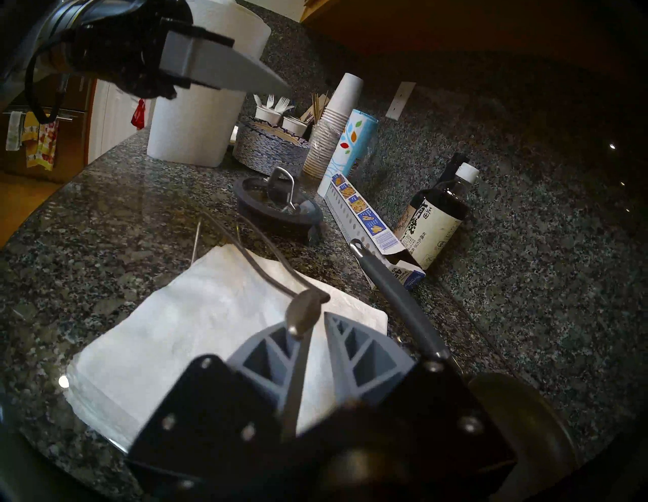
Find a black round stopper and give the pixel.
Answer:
(276, 207)

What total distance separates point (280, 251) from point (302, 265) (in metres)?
0.04

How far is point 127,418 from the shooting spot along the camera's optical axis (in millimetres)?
92

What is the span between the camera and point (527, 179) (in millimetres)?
339

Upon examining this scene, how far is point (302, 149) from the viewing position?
0.56 metres

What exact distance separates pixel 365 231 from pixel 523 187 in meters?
0.26

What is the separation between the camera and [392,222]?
2.015 feet

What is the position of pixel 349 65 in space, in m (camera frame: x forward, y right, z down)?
(0.947, 0.125, -0.769)

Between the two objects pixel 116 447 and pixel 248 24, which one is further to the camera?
pixel 248 24

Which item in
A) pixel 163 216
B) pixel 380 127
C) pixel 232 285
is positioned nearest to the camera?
pixel 232 285

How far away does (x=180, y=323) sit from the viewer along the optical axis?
0.462 ft

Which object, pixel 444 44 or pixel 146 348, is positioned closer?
pixel 146 348

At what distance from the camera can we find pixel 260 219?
352 mm

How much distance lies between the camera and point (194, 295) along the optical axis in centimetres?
16.3

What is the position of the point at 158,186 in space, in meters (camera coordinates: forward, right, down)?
(0.343, -0.240, -0.093)

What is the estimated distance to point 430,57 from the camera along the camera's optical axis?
0.56 meters

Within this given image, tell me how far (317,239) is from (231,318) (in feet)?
0.85

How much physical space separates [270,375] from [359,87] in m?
0.74
